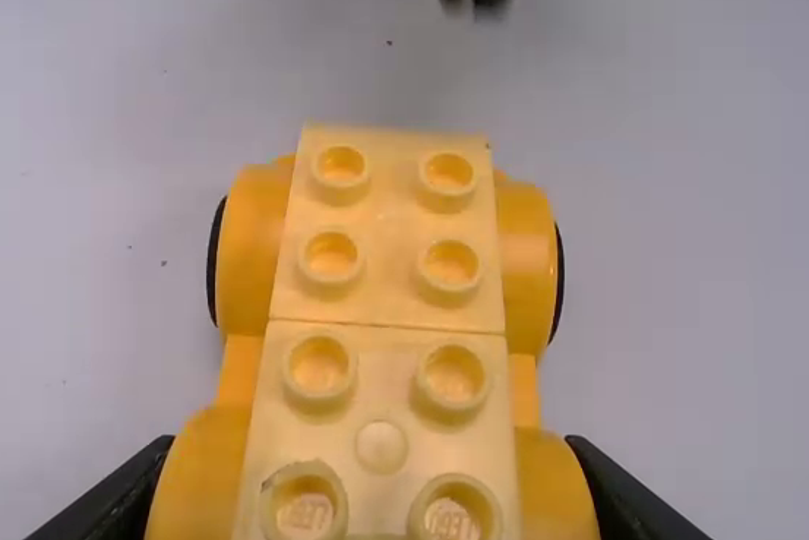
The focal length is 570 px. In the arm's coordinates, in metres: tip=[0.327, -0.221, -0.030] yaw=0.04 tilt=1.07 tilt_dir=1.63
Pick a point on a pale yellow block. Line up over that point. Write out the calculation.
Pale yellow block: at (388, 243)
Spot straight below the gripper: (363, 470)
Gap right in the image ≈ 0.005 m
Gap up in the image ≈ 0.023 m
Image right, in the arm's axes = (cos(yaw), sin(yaw)) = (cos(0.04), sin(0.04)) = (0.999, 0.040)
Image up, in the arm's axes = (-sin(yaw), cos(yaw)) = (-0.040, 0.999)
Move = gap right × image right + gap up × image up = 0.005 × (0.999, 0.040) + 0.023 × (-0.040, 0.999) = (0.004, 0.023) m
Goal = tip + move = (0.327, -0.221) + (0.004, 0.023) = (0.331, -0.198) m
Distance to move = √(0.004² + 0.023²) = 0.023 m
Lined up to begin with (within 0.02 m)? 0.023 ≥ 0.02, so no
